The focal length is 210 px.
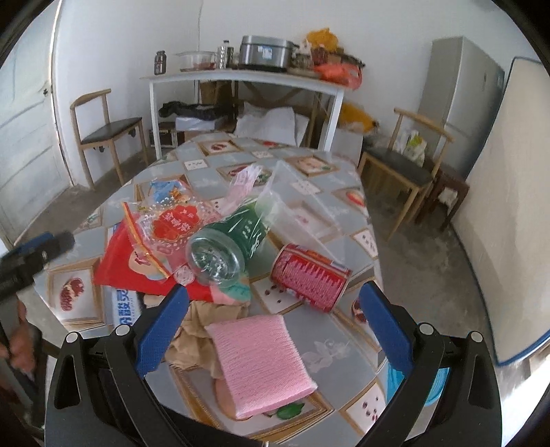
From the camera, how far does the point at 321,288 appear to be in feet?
0.752

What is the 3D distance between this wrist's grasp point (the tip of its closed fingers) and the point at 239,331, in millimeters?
109

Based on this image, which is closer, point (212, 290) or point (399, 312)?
point (399, 312)

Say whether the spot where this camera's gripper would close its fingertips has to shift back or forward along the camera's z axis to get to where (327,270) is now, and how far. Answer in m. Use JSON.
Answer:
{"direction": "forward", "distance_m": 0.107}

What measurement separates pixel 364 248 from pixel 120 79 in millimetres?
1975

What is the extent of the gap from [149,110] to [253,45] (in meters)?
1.373

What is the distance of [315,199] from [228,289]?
0.981 ft

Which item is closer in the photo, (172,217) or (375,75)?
(172,217)

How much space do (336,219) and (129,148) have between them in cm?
191.9

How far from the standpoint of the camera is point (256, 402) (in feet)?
0.505

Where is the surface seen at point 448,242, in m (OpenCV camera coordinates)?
(1.330, 0.116, 1.194)

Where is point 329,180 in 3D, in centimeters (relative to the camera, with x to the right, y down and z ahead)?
(15.2, -12.7, 54.7)

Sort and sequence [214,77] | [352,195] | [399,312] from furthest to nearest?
[214,77] → [352,195] → [399,312]

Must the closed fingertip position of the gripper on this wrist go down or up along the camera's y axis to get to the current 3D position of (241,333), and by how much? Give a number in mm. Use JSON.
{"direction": "down", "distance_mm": 74}

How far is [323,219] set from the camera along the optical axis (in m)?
0.415

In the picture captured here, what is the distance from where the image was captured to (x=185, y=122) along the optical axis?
3.892ft

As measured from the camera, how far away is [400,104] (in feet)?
5.380

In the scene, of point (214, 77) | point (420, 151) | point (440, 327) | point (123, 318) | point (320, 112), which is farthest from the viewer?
point (320, 112)

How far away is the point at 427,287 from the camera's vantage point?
2.889ft

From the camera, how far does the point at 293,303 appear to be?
27.3 cm

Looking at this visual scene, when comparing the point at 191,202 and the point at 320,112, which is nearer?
the point at 191,202

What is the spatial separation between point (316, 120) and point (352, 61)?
2.311 ft

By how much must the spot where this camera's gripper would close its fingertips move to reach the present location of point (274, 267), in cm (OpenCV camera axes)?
(0.2, 1.2, 12.7)

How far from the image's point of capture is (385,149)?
1.149 m

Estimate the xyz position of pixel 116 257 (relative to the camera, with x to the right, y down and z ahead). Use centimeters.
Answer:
(-20.3, 4.0, 21.9)

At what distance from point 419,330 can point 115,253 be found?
312mm

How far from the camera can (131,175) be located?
4.355 ft
